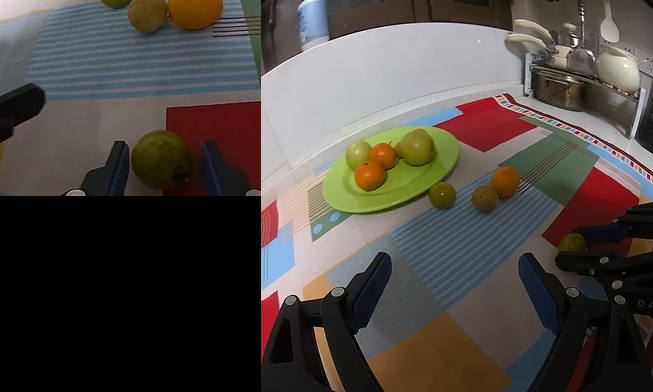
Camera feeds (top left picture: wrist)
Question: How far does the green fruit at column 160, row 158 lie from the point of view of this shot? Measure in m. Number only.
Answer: 0.107

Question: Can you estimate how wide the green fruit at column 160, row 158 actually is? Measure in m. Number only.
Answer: 0.028

